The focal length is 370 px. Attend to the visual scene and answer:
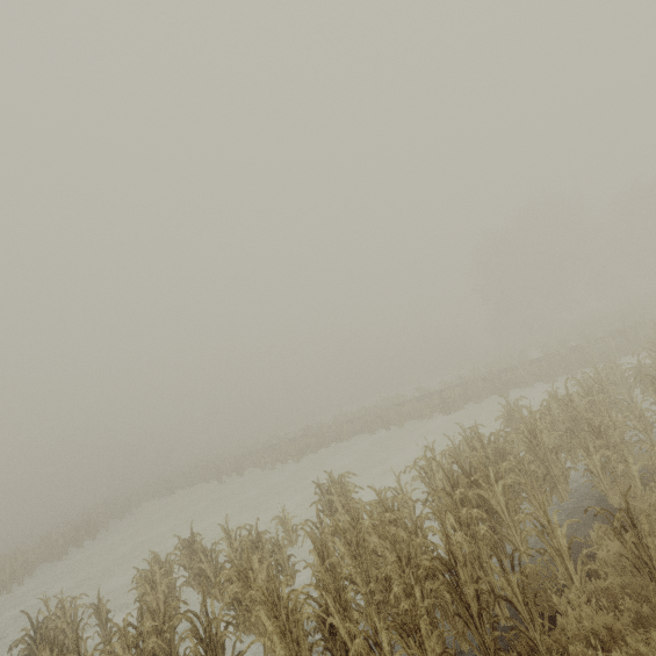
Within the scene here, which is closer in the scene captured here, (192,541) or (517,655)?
(517,655)

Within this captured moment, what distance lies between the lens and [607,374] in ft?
42.4

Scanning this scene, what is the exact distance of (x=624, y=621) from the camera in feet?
13.5

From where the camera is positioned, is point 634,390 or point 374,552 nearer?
point 374,552

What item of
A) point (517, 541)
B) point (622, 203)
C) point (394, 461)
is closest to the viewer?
point (517, 541)

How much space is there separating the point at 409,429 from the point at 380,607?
64.5 ft

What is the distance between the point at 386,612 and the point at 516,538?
284 centimetres

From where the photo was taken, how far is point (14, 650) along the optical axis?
11.2m

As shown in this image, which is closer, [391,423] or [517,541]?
[517,541]

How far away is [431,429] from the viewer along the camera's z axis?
2206cm

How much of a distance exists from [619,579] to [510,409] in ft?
25.6

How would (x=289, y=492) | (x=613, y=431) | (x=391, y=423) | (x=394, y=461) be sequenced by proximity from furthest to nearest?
(x=391, y=423)
(x=289, y=492)
(x=394, y=461)
(x=613, y=431)

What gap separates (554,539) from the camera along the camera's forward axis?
17.2 feet

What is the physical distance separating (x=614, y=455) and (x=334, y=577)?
17.4ft

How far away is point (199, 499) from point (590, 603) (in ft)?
91.5

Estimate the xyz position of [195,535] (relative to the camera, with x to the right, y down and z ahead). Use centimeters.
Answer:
(-386, 608, 1046)

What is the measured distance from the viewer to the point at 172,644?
628 centimetres

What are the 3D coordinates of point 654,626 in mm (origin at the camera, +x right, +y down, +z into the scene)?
(3758, 3461, 4255)

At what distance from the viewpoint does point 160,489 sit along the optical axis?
114ft

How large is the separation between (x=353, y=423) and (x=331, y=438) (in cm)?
236

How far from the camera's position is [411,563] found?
5.18m
